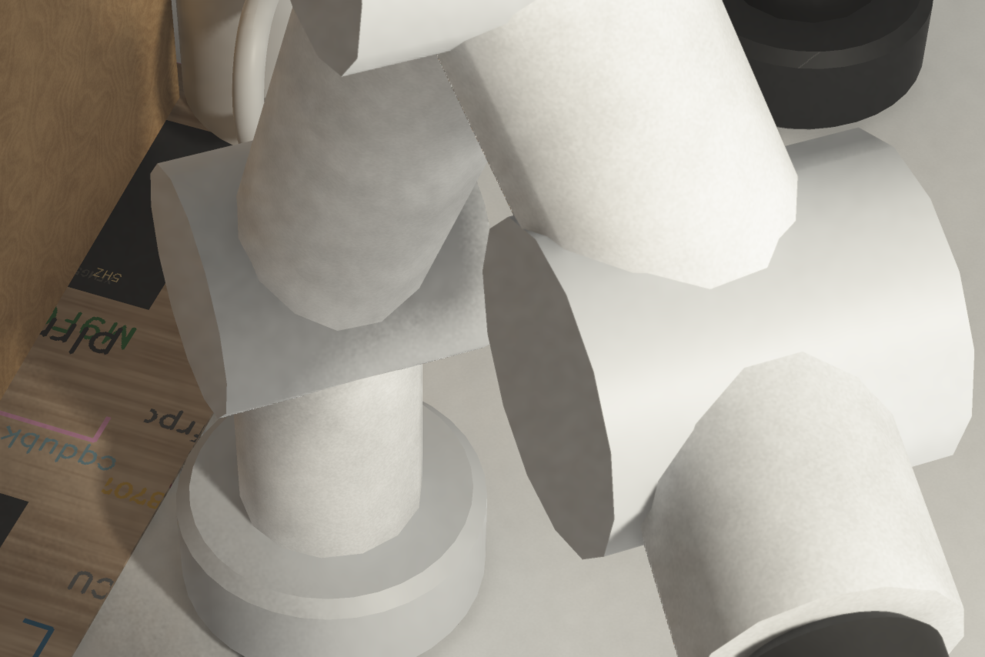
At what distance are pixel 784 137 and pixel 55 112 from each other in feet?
0.830

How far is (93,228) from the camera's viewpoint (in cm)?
89.5

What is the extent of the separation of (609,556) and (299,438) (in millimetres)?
124

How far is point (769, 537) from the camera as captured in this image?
1.586 feet

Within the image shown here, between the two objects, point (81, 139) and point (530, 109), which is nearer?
point (530, 109)

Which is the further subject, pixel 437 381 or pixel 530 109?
pixel 437 381

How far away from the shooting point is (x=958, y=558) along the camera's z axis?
2.681 feet

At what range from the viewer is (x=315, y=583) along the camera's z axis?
76.2 centimetres

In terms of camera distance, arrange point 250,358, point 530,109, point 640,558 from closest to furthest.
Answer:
point 530,109, point 250,358, point 640,558

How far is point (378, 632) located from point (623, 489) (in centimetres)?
27.8

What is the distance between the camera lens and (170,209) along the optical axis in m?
0.702

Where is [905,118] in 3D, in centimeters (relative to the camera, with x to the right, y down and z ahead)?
(14.1, -7.2, 94.8)

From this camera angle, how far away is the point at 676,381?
0.497 meters

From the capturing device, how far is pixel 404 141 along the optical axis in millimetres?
564

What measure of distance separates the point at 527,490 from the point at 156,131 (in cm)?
19.6

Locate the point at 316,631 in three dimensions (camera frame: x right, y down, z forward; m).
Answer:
(-0.048, 0.084, 0.763)

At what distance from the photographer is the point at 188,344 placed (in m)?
0.731

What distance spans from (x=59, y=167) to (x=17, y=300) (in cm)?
4.3

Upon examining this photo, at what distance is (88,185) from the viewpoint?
2.888 feet

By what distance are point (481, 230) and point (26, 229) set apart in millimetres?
198

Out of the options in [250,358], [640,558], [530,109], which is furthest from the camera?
[640,558]

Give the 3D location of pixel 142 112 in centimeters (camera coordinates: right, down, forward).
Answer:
(-11.5, -7.1, 91.4)
